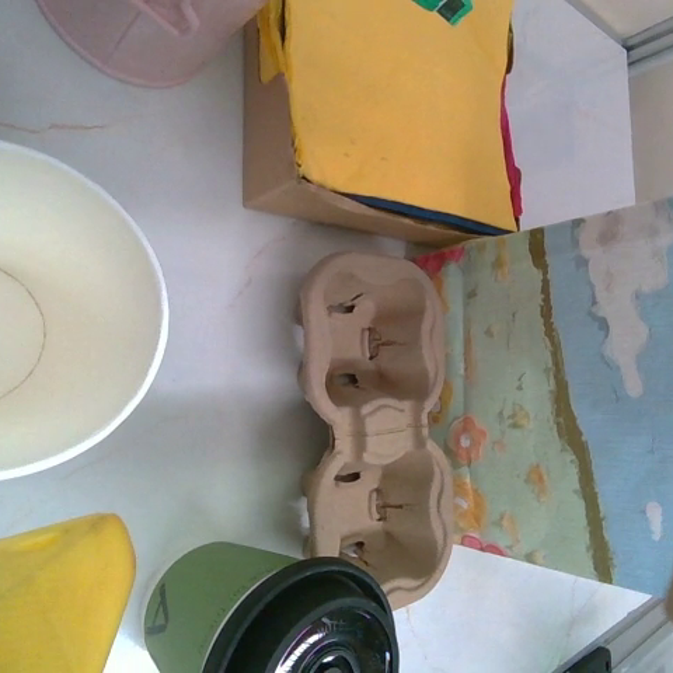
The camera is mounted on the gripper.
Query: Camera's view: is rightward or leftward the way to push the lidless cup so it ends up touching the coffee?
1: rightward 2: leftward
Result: 1: rightward
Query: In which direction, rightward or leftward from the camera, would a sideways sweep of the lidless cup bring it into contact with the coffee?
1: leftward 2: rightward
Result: 2: rightward
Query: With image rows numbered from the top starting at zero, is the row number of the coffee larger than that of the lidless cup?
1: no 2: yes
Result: 2: yes
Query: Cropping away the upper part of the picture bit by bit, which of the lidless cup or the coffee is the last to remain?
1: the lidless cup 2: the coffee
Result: 2: the coffee
